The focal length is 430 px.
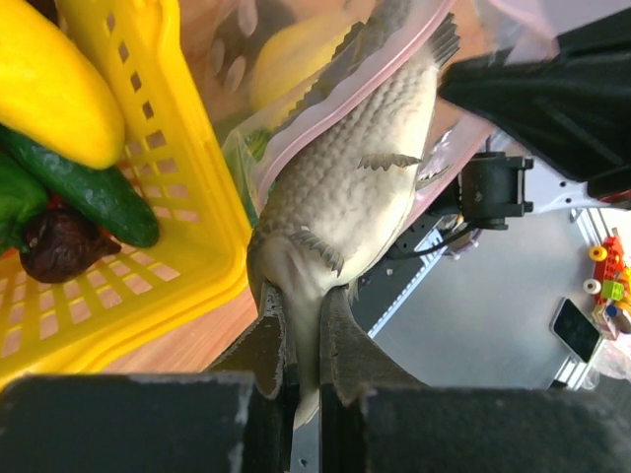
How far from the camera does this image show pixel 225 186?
20.9cm

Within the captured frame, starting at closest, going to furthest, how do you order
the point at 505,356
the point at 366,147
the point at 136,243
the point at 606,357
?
the point at 366,147 → the point at 136,243 → the point at 505,356 → the point at 606,357

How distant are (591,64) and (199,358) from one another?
0.42m

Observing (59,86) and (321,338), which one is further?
(59,86)

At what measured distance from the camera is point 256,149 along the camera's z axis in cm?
16.5

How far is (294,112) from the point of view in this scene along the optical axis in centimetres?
15.7

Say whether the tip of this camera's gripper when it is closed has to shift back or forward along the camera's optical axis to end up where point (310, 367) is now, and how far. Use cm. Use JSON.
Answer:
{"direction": "back", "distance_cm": 4.3}

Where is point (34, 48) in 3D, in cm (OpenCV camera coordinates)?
(-14.1, -9.4, 21.2)

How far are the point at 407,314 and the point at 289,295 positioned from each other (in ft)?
1.63

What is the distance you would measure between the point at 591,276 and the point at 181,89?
2.886 ft

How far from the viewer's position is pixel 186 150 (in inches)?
8.18

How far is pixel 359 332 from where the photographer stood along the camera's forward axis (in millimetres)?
98

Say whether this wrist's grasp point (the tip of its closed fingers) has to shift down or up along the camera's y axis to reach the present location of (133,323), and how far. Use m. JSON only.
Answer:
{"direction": "down", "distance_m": 0.021}

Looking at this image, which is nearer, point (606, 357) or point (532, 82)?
point (532, 82)

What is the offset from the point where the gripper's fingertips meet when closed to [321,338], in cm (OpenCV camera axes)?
(0.3, 0.4, -5.5)

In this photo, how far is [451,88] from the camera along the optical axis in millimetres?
178

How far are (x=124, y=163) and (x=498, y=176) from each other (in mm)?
375

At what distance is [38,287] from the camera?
0.29m

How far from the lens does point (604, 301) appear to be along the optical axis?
2.643 ft

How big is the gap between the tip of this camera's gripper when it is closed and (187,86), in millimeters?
115

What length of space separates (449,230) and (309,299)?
53.2 cm

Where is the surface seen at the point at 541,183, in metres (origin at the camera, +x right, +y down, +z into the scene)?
(0.241, -0.056, 0.453)

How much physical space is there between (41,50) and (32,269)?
132mm

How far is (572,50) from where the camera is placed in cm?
15.7

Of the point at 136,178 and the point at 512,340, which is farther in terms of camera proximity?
the point at 512,340

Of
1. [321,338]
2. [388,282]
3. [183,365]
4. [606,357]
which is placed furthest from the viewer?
[606,357]

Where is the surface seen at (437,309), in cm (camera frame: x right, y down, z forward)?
(17.8, 10.8, 62.3)
